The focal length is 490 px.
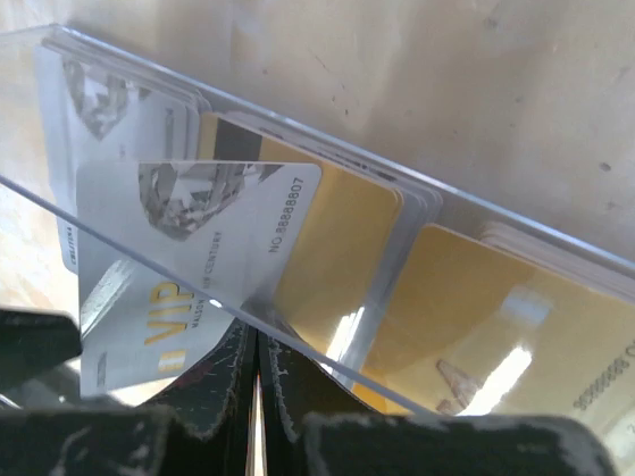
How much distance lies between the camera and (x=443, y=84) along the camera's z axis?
10.6cm

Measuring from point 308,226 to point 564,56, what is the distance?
0.065 m

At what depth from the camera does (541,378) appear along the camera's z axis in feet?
0.380

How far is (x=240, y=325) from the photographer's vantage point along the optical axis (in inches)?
4.77

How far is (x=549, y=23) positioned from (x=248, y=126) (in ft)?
0.224

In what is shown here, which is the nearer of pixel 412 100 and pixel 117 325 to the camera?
pixel 412 100

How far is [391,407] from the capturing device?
0.141 meters

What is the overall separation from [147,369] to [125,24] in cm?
9.9

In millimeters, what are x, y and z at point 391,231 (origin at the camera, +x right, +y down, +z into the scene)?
(17, -2, 118)

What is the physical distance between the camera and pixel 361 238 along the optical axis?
12.1cm

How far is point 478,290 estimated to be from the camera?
0.111m

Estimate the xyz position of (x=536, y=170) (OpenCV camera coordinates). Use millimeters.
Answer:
(46, -14, 108)

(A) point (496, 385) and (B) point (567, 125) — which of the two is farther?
(A) point (496, 385)

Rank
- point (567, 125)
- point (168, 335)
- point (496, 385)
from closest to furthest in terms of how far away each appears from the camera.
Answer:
point (567, 125) < point (496, 385) < point (168, 335)

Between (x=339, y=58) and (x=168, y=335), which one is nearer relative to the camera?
(x=339, y=58)

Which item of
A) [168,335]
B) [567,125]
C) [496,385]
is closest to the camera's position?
[567,125]

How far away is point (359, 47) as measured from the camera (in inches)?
4.28

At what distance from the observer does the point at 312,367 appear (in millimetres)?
95

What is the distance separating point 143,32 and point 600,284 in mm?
127

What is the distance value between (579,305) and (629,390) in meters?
0.023

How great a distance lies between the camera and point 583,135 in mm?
101

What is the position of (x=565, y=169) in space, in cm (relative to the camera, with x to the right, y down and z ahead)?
(5.0, -1.4, 10.5)

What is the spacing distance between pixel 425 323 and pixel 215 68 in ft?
0.273
